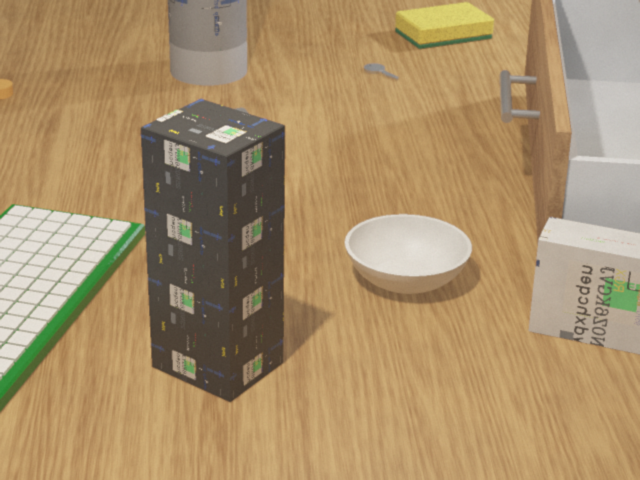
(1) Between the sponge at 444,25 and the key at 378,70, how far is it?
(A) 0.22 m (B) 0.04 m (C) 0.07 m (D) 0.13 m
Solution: D
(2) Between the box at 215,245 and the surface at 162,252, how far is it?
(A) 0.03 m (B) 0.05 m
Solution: B
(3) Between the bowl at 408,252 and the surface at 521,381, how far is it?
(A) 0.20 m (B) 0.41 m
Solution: A
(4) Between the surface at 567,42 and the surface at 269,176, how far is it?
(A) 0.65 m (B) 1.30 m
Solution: A
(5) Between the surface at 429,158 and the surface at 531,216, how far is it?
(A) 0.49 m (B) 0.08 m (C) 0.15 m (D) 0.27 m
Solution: C
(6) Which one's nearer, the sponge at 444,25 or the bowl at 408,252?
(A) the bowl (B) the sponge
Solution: A
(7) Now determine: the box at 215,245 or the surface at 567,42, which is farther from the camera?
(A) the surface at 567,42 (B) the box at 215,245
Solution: A
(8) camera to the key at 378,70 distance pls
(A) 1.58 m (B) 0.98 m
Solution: A
